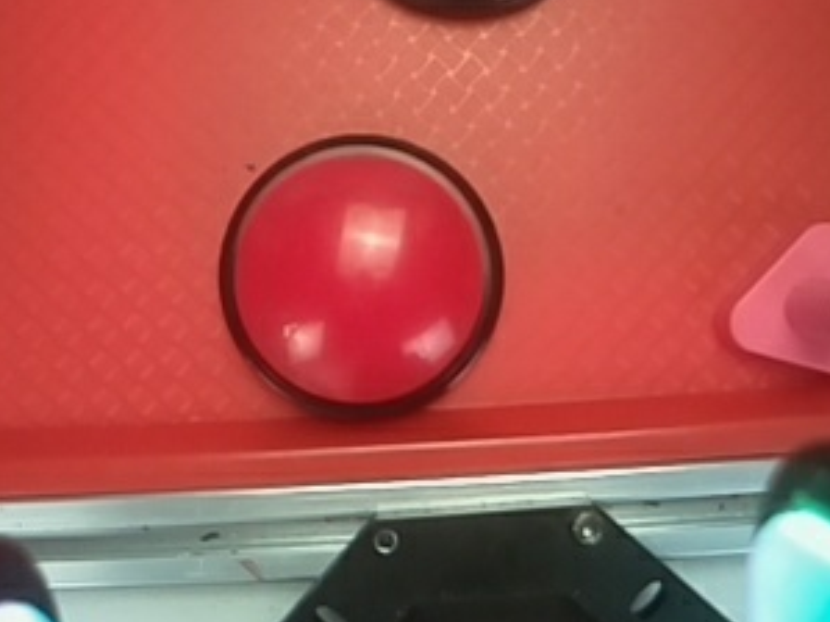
Suppose the image were accidentally flipped horizontally. Would the pink screw toy then show up to the right or left of the red button @ (362, 273)?
1: left 2: right

1

If the pink screw toy is struck on the side facing away from the red button @ (362, 273), which way does it get knocked from the camera's view, right or left?
1: right 2: left

2

If the camera rolled a full turn around its lens axis, which side of the image would the orange tray @ (73, 115) be on, left or right?
1: right 2: left

2

